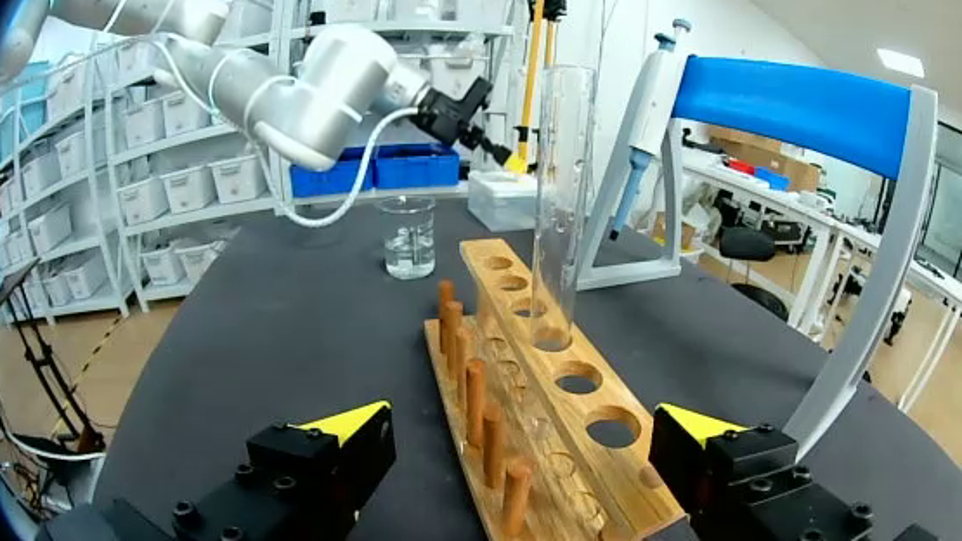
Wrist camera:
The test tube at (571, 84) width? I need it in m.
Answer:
0.019 m
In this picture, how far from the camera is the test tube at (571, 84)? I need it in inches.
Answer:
4.8 in
